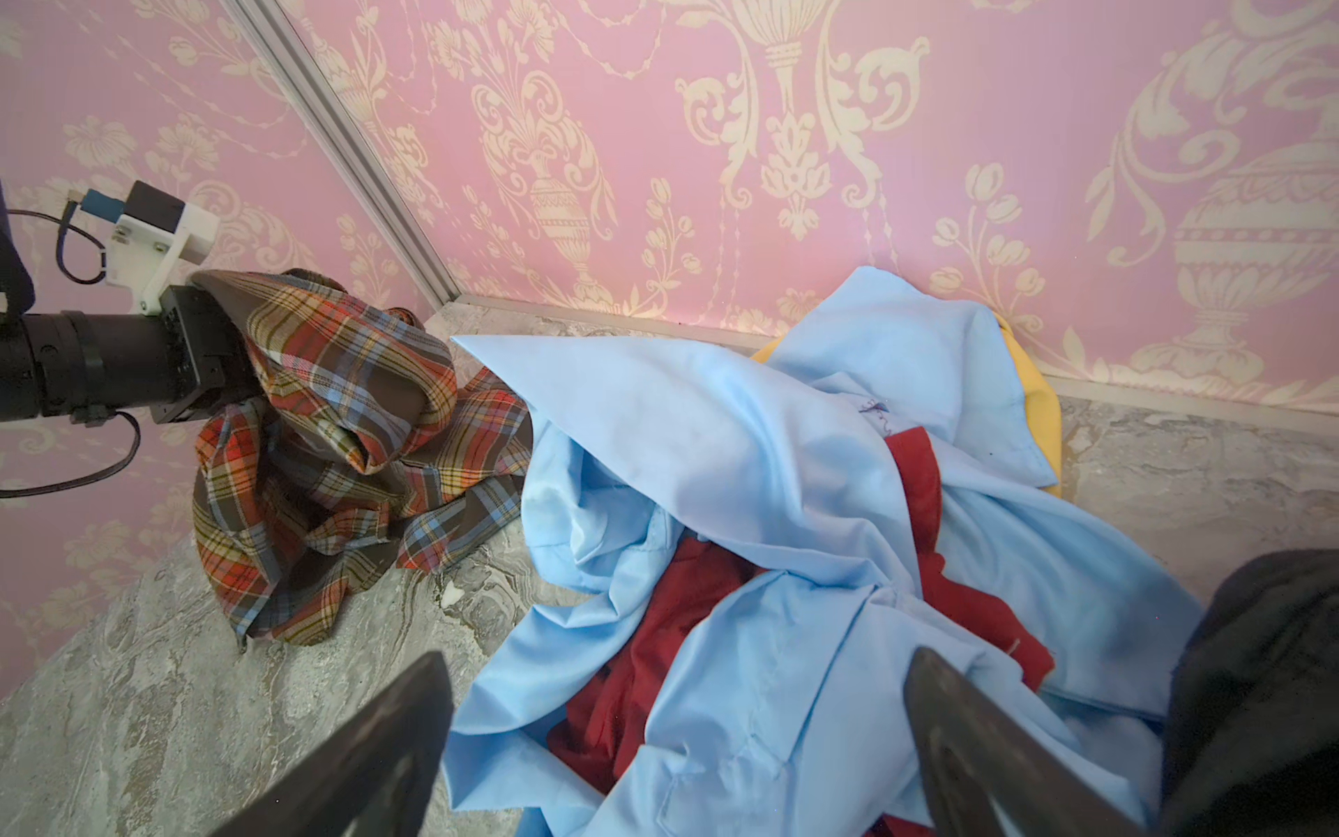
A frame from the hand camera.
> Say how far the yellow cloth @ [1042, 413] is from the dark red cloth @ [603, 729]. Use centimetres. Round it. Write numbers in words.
Thirty-two centimetres
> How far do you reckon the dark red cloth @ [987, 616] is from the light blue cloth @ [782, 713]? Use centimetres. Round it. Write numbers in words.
Thirteen centimetres
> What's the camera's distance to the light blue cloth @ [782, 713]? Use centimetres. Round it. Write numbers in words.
Seventeen centimetres
